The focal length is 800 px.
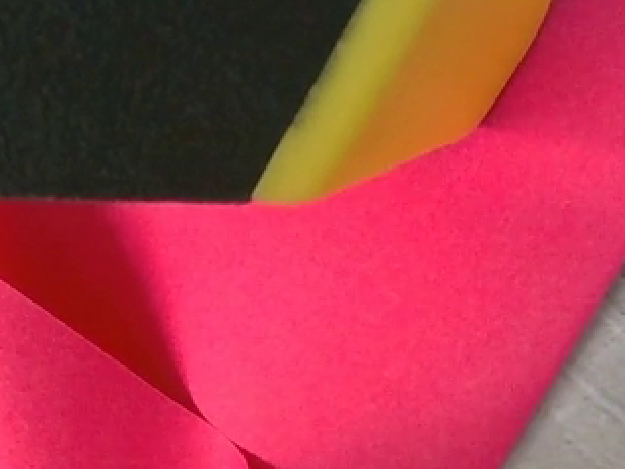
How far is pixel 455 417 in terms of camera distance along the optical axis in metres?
0.085

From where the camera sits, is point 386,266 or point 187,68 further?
point 386,266

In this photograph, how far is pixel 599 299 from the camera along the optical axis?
0.269ft

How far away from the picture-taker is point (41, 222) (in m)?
0.108

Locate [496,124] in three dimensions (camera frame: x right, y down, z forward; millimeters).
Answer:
(19, -11, 86)

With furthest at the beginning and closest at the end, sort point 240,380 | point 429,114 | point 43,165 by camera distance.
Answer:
point 240,380 > point 429,114 > point 43,165

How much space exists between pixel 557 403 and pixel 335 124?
0.043 meters

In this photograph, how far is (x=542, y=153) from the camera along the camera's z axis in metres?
0.084

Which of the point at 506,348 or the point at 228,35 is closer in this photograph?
the point at 228,35

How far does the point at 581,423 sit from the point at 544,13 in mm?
41

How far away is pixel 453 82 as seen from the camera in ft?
0.230

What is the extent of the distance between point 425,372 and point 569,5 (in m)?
0.040

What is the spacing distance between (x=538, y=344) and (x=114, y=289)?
0.175 feet

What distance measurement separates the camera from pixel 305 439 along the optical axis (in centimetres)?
9.0

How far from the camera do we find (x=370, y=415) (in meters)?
0.088

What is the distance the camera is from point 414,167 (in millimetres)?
88

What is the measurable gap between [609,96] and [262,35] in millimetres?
45

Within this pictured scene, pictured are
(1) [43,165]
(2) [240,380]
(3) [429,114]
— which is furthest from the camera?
(2) [240,380]

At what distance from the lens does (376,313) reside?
8.9cm

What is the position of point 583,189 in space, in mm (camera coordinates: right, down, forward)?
(27, -4, 83)

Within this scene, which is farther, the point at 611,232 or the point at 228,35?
the point at 611,232

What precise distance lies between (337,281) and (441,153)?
0.018m

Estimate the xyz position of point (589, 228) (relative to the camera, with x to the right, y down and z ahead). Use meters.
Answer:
(0.027, 0.000, 0.083)
